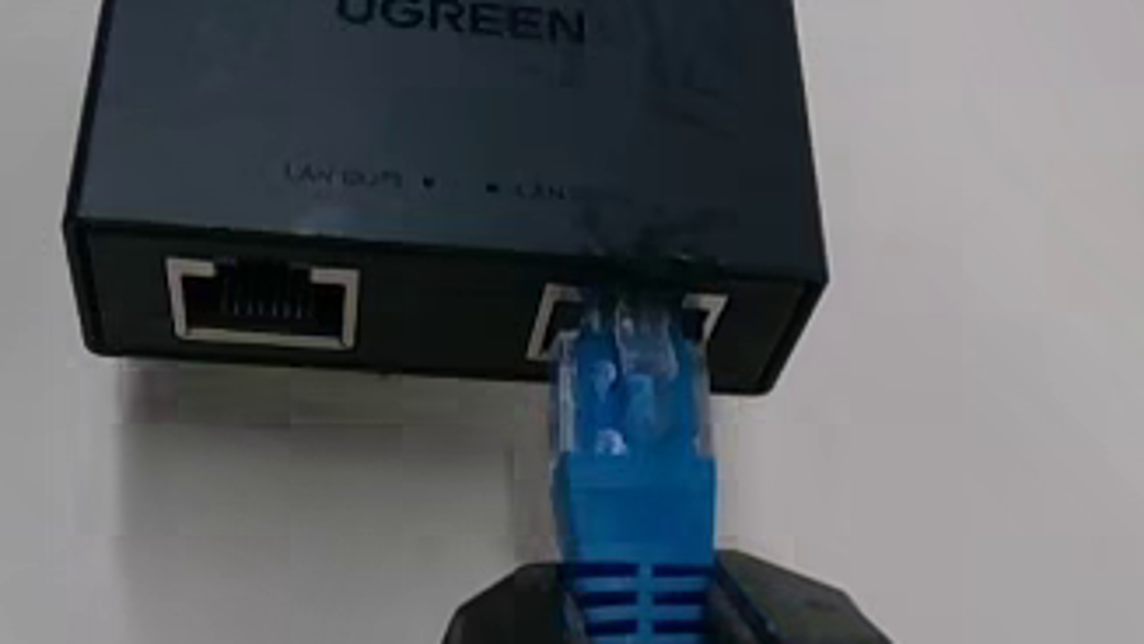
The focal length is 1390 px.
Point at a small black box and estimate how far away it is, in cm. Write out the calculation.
Position in the image: (435, 85)
Endpoints: (87, 74), (806, 119)
Size in the image = sqrt((806 - 87)^2 + (119 - 74)^2) = 720 px
True size ≈ 5.4 cm
Distance from the camera = focal length * true size / size in the image = 1390 * 5.4 / 720 = 10.4 cm
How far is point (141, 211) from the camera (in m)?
0.094
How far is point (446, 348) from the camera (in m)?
0.108
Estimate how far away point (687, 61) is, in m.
0.107
